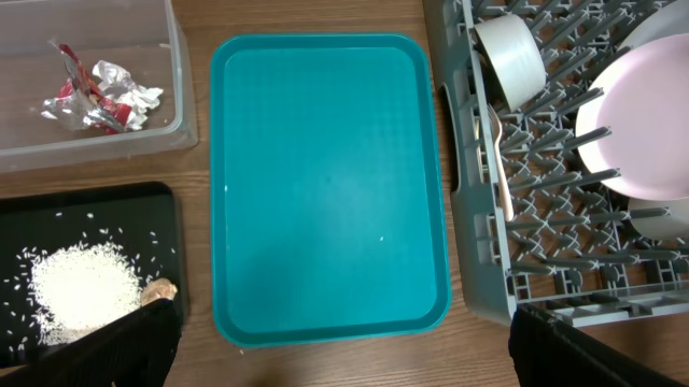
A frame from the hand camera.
To line the hand up with the white cup at (503, 33), how far left or right, and how far up or down?
A. right by 17.6 cm, then up by 6.3 cm
B. left by 17.6 cm, then down by 6.3 cm
C. left by 17.6 cm, then up by 6.3 cm
D. right by 17.6 cm, then down by 6.3 cm
Answer: A
Give the horizontal offset in the image from the fingertips to the small brown food scrap.
A. right by 22.1 cm
B. left by 22.1 cm
Answer: B
Checking alignment with the black tray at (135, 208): does the arm go left or right?
A. right
B. left
Answer: B
Along the approach direction, how far is the small brown food scrap past the fingertips?
A. 11.5 cm
B. 25.4 cm
C. 55.7 cm
Answer: B
Find the depth of the black tray.
A. 17.0 cm
B. 44.5 cm
C. 72.0 cm
D. 27.5 cm
Answer: B
